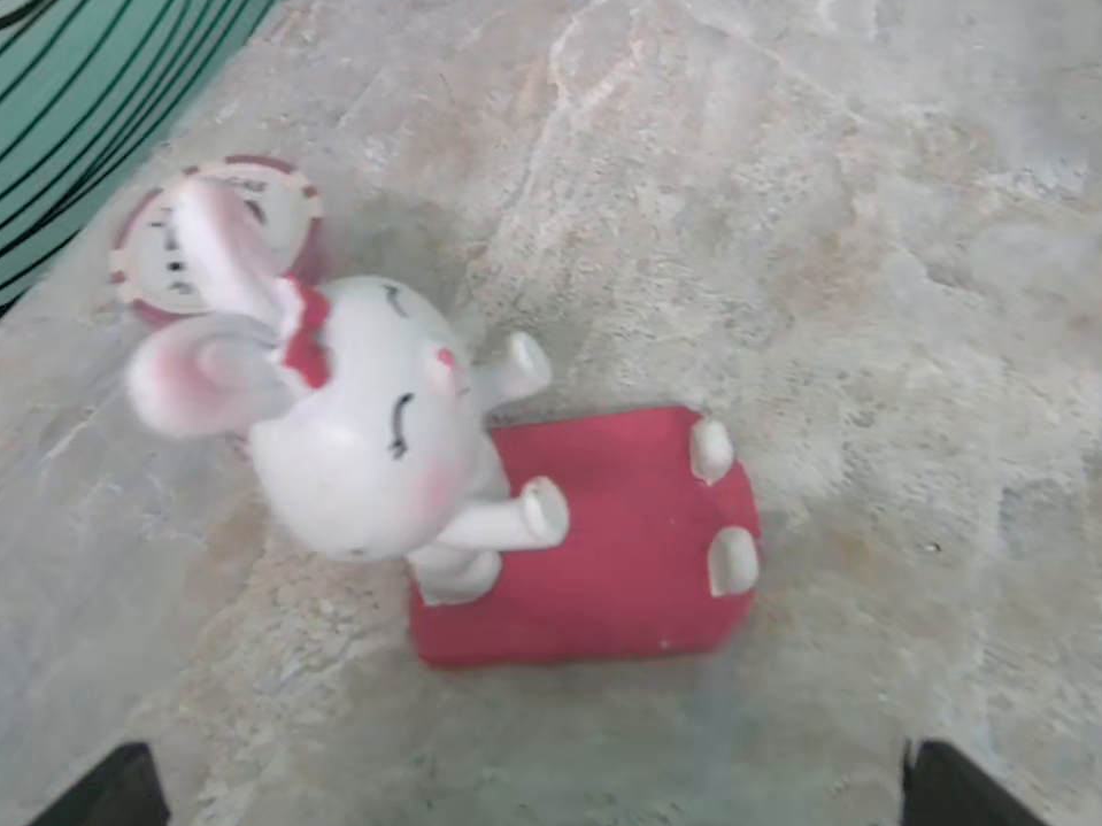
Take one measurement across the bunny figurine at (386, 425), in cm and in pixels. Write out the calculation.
Physical span ≈ 6.6 cm
Opposite edges: (175, 323), (567, 514)
Span in pixels = √((567 − 175)² + (514 − 323)²) = 436 px
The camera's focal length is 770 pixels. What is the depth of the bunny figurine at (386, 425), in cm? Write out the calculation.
Depth = focal length × physical span / span in pixels = 770 × 6.6 / 436 = 11.7 cm
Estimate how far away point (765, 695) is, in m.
0.160
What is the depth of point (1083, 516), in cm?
17.5
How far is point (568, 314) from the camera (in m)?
0.215
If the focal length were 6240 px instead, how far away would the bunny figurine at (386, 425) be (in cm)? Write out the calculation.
Depth = focal length × physical span / span in pixels = 6240 × 6.6 / 436 = 94.5 cm
